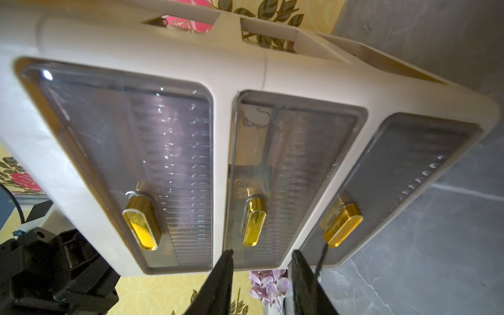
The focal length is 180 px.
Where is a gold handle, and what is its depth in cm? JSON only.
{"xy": [139, 214], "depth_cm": 10.1}
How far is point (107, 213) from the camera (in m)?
0.10
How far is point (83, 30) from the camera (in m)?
0.06
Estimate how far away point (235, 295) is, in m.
0.66
